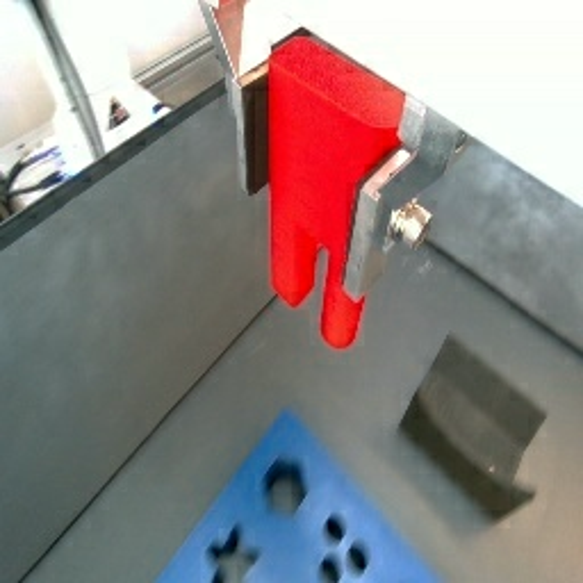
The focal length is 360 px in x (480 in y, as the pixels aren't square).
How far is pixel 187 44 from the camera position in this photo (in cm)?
92.0

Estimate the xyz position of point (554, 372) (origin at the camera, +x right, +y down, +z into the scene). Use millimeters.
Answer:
(348, 76, 456)

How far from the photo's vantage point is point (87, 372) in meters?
0.378

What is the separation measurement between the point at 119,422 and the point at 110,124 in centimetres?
32.8

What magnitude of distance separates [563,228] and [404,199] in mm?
497

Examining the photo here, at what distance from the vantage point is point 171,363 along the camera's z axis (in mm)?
427

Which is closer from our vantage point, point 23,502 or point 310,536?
point 310,536

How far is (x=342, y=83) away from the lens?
0.408ft

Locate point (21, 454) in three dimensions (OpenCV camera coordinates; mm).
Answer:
(-259, 119, 348)

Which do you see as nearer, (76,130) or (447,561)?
(447,561)

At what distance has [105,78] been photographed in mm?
495

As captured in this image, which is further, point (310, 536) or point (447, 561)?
point (447, 561)

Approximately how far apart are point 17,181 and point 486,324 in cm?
74.6

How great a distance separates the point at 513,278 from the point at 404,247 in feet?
0.500

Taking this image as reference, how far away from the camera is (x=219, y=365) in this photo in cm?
46.2

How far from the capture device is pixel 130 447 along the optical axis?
0.403 m

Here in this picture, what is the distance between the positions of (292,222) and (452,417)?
349mm

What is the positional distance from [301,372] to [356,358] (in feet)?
0.240

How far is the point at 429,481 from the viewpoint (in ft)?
1.292

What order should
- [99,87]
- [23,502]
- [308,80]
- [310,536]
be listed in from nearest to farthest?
1. [308,80]
2. [310,536]
3. [23,502]
4. [99,87]

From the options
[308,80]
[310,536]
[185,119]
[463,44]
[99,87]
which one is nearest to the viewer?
[463,44]

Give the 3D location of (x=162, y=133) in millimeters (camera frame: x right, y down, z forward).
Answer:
(-144, -143, 421)

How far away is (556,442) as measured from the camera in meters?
0.413
